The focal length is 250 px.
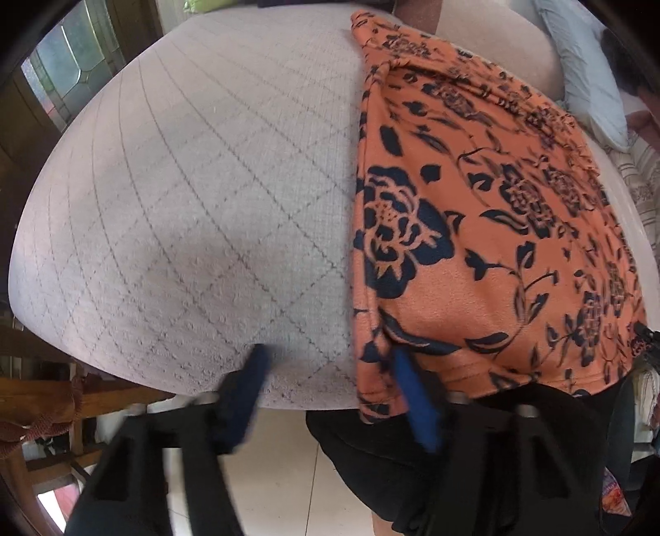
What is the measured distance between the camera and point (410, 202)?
0.12 metres

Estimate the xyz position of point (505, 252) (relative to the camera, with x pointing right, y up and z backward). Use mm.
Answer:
(111, 19, -130)

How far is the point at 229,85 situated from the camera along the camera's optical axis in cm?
16.7

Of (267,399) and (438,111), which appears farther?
(438,111)

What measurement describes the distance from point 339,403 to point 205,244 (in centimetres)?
11.1

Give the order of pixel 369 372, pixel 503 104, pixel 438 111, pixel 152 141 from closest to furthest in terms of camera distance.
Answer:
pixel 369 372
pixel 152 141
pixel 438 111
pixel 503 104

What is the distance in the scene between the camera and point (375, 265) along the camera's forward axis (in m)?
0.12

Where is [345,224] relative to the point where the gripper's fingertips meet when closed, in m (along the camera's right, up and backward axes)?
(0.009, 0.066, -0.001)

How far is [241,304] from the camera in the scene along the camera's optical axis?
12.0cm

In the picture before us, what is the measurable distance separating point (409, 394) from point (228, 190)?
139 mm

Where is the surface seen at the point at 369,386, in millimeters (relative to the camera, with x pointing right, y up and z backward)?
(19, -50, -114)

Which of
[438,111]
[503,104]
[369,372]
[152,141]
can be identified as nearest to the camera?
[369,372]

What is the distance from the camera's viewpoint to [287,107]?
15.6cm

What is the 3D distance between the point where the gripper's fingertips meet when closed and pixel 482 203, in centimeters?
13.4

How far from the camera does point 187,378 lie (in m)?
0.12

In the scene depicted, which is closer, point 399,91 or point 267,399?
point 267,399

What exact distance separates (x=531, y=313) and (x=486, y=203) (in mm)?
79

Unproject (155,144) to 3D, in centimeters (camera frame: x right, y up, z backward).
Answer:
(-13.4, 10.8, -13.9)

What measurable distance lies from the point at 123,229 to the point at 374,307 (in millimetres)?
161

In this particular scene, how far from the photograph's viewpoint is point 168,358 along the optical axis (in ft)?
0.38

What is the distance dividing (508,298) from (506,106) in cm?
28.9

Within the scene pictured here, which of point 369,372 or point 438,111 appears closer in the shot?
point 369,372

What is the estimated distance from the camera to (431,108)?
168 mm

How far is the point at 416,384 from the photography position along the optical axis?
85mm

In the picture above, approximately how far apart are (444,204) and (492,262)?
45 millimetres

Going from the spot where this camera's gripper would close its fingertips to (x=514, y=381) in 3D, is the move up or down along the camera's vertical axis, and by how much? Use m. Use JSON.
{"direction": "down", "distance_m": 0.023}

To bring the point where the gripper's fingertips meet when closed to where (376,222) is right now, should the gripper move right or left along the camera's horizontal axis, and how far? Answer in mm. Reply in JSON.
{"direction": "right", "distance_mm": 24}
